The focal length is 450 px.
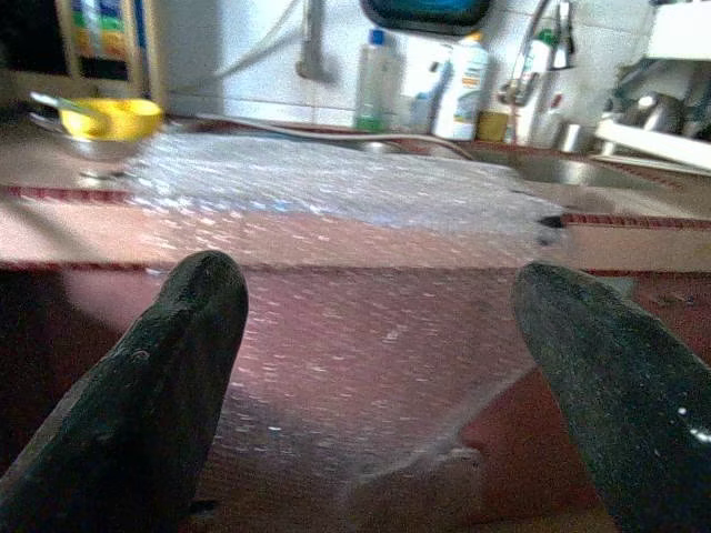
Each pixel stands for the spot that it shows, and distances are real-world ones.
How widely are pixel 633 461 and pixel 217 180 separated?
1.514ft

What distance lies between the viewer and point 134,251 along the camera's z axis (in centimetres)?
45.0

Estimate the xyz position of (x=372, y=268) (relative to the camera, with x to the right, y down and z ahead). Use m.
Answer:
(0.014, 0.004, 0.494)

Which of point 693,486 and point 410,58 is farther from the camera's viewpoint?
point 410,58

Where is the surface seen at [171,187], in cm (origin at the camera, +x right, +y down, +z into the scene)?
(-18.7, -7.7, 44.5)

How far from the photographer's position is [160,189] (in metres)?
0.439

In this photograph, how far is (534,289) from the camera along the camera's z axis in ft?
0.307

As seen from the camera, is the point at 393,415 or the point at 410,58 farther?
the point at 410,58

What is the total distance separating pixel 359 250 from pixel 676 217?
448mm

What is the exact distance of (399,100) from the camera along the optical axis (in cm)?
98.8

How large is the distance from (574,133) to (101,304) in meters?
1.002

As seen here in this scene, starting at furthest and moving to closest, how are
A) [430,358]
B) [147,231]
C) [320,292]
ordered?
1. [430,358]
2. [320,292]
3. [147,231]

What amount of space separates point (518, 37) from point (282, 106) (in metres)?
0.539

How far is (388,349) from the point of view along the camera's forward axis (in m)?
0.546

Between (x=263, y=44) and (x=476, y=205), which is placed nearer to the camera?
(x=476, y=205)

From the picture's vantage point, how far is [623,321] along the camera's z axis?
0.237ft

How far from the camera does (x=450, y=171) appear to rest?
0.570 metres

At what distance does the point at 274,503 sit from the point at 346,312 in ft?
1.004

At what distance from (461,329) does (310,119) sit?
23.81 inches

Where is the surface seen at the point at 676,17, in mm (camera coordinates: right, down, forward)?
(644, -506, 914)

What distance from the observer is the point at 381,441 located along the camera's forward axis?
2.012 feet

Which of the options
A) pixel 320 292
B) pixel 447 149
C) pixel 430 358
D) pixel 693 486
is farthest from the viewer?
pixel 447 149

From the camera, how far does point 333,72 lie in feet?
3.074
